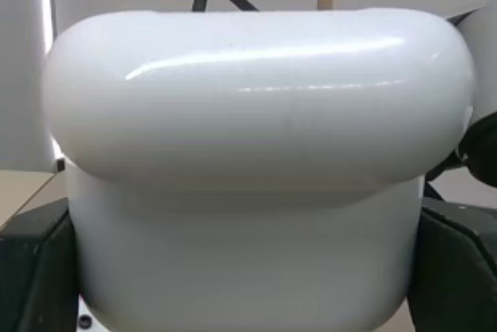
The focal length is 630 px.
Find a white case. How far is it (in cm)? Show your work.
Position in the image: (250, 183)
Endpoints: (67, 181), (421, 176)
Apparent size = √((421 − 67)² + (181 − 176)²) = 354 px
Real size ≈ 4.6 cm
Depth = focal length × real size ÷ apparent size = 630 × 4.6 ÷ 354 = 8.2 cm
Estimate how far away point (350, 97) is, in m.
0.07
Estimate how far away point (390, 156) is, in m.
0.07
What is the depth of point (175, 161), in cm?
7.5
